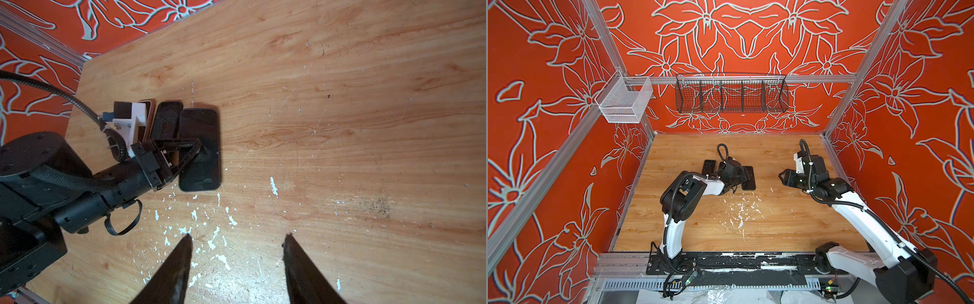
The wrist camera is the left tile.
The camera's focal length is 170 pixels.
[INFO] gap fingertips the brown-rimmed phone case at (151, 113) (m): 0.416
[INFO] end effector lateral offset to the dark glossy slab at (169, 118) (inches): left by 6.1
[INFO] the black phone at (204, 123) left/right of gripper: left
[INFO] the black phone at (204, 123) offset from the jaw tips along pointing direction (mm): 269
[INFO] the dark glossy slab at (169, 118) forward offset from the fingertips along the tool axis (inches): 12.6
